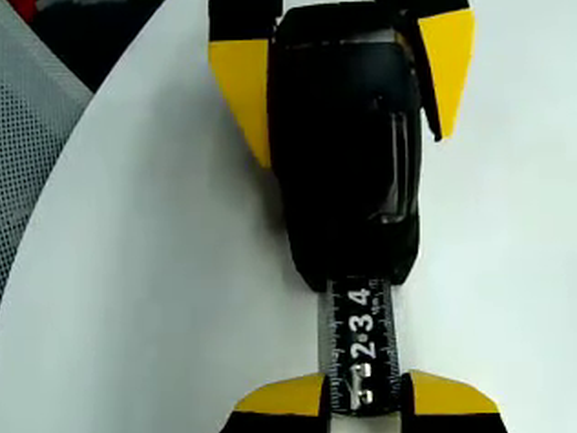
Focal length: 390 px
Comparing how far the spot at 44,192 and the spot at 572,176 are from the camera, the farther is the spot at 44,192.
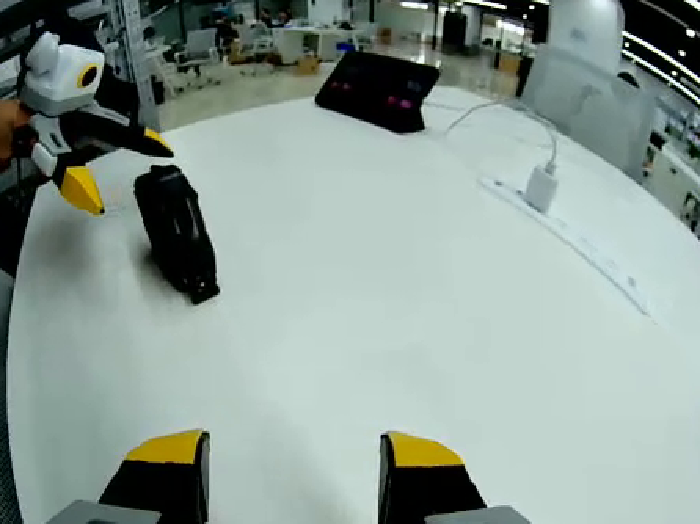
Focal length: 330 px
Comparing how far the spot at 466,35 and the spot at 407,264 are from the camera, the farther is the spot at 466,35.
